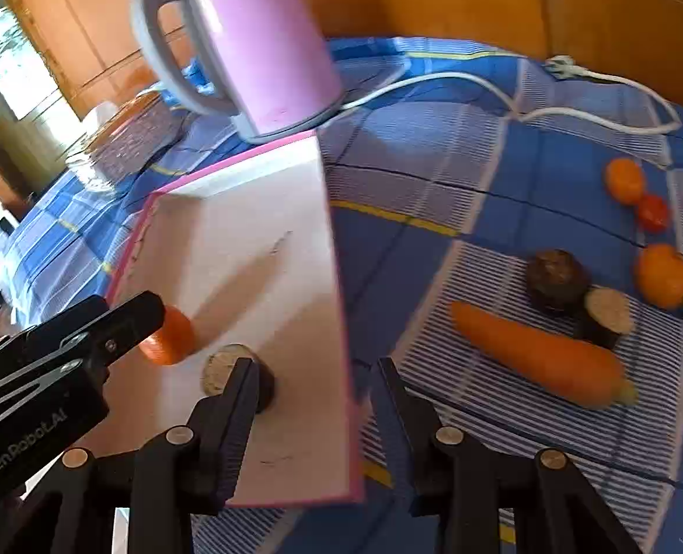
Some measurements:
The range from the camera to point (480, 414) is one hundred fifty-six millimetres.
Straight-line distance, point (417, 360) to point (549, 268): ninety millimetres.
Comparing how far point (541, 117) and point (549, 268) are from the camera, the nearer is point (549, 268).
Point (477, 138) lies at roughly two hundred seventy-eight millimetres from the camera.
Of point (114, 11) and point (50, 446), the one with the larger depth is point (114, 11).
